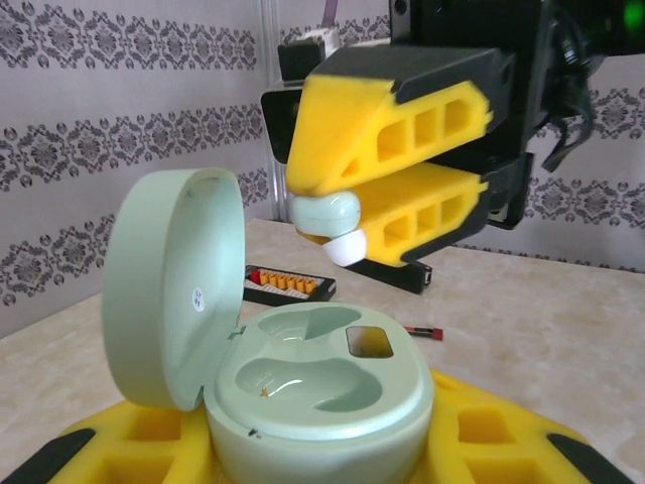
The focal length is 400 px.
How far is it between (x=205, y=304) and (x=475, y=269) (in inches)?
22.00

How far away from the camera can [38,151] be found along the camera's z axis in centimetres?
48.7

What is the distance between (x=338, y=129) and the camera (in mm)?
111

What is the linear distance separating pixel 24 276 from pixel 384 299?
455 mm

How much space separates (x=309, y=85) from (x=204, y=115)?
643 millimetres

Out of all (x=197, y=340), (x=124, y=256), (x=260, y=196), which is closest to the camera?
(x=124, y=256)

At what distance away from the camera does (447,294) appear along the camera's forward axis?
1.697 ft

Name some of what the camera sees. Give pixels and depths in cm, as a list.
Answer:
- pale green charging case (323, 387): 6.8 cm

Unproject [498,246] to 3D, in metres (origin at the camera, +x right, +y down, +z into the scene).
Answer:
(0.329, 0.002, 0.711)

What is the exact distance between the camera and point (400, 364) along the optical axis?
0.230ft

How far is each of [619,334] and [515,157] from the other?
39.2cm

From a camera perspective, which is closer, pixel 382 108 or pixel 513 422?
pixel 513 422

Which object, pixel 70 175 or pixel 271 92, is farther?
pixel 70 175

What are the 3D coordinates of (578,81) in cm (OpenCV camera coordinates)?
(11.1, -6.9, 16.5)

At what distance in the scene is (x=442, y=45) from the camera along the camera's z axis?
0.14 meters

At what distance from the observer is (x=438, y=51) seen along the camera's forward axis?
0.12m

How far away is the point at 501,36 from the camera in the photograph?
126mm

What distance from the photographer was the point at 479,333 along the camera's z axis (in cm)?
43.4
